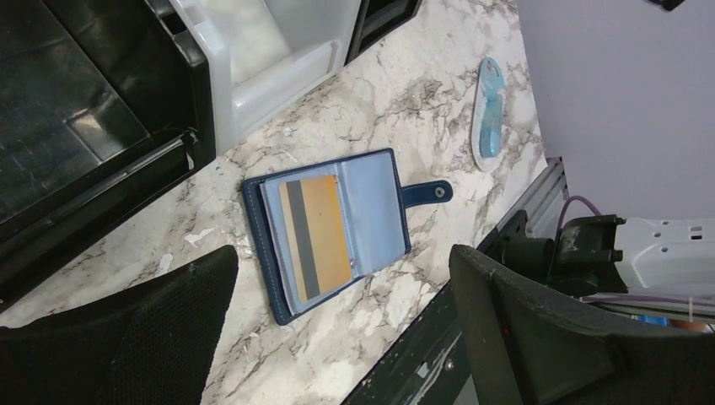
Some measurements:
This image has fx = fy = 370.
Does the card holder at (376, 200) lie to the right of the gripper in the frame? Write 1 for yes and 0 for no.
1
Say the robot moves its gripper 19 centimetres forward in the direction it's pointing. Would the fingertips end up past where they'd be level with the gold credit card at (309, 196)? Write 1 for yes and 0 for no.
1
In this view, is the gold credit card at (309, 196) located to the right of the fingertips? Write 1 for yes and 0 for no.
0
